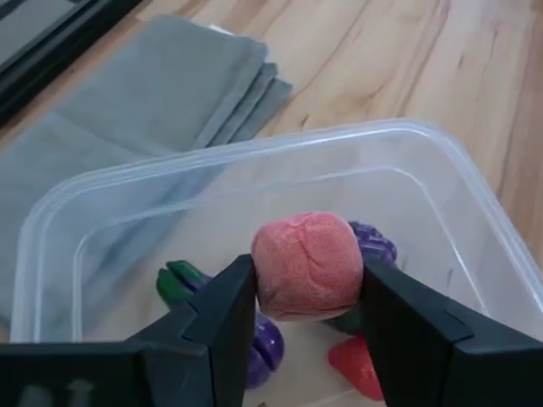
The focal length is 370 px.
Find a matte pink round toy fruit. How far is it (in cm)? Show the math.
Position in the image: (304, 248)
Endpoints: (300, 213), (316, 317)
Apparent size = √((316 - 300)² + (317 - 213)²) = 105 px
Real size ≈ 2.8 cm
Distance from the camera = focal length × real size / apparent size = 370 × 2.8 / 105 = 9.9 cm
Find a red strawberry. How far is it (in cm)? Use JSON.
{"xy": [350, 360], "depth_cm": 17.3}
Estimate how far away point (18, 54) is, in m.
0.262
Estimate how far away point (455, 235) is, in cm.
22.9
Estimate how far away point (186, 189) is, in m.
0.156
